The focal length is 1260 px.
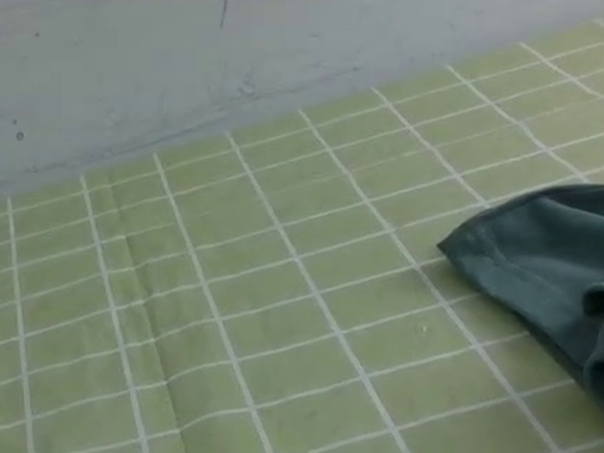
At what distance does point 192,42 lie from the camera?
0.785 m

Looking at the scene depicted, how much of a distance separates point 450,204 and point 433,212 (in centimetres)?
1.2

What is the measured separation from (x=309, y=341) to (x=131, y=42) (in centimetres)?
29.4

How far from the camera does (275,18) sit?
79.4 centimetres

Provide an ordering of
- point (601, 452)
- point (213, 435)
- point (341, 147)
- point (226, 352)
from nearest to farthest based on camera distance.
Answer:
point (601, 452)
point (213, 435)
point (226, 352)
point (341, 147)

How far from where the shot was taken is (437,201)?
65.5cm

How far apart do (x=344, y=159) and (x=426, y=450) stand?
28.1 cm

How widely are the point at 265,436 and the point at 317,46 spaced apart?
367 mm

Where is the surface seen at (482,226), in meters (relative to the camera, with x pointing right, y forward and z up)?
(0.080, 0.585, 0.000)

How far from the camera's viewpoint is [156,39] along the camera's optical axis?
77.8 centimetres

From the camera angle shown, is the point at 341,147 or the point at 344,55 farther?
the point at 344,55

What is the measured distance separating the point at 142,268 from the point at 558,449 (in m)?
0.262

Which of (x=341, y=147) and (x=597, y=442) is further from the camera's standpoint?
(x=341, y=147)

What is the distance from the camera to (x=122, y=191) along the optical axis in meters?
0.749

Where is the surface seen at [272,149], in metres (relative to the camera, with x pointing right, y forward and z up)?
(-0.018, 0.759, 0.046)

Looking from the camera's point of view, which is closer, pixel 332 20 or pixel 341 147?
pixel 341 147

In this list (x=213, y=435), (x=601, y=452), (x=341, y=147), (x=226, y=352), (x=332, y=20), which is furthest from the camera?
(x=332, y=20)

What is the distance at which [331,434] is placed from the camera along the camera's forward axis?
49.3 cm

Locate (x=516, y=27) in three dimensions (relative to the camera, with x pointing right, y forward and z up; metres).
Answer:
(0.133, 0.840, 0.126)

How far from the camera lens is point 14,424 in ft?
1.768

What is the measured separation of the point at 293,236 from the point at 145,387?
0.138 metres

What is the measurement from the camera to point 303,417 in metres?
0.505

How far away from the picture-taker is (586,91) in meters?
0.746
